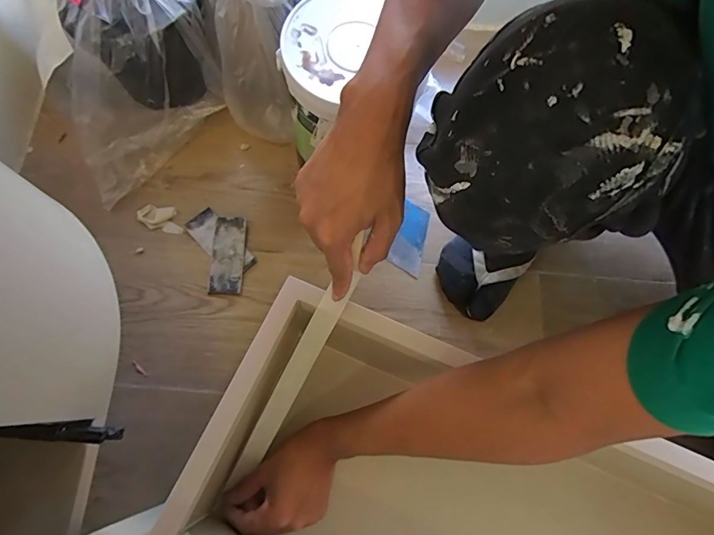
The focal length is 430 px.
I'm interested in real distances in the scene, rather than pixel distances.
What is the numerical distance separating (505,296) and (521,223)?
39.1 cm

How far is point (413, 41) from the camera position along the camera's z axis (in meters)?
0.33

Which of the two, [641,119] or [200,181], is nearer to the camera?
[641,119]

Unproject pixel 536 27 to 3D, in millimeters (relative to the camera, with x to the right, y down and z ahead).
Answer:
(88, -119, 216)

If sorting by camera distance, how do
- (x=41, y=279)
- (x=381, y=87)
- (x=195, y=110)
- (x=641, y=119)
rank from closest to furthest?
(x=641, y=119)
(x=381, y=87)
(x=41, y=279)
(x=195, y=110)

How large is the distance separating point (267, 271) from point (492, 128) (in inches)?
17.62

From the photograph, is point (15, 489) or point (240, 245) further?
point (240, 245)

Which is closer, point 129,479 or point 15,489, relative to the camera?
point 15,489

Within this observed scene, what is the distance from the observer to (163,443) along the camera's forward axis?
1.752ft

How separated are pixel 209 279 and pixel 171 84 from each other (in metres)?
0.28

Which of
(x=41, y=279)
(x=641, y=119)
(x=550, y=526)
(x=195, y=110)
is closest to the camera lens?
(x=641, y=119)

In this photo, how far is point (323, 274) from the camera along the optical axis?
634mm

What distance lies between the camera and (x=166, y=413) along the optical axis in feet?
1.80

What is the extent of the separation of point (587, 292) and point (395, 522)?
1.357 feet

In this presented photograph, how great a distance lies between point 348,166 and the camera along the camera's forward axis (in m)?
0.32

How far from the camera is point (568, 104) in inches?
7.90

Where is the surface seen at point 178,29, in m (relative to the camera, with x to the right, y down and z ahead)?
(-0.230, -0.308, 0.542)

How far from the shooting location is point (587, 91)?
0.644ft

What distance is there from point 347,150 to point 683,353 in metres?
0.24

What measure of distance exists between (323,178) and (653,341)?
23.8 centimetres

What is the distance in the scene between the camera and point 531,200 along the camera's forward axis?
0.733ft

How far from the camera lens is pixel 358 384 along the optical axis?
55.1 cm

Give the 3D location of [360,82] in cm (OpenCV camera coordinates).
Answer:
(0.2, -14.2, 32.7)
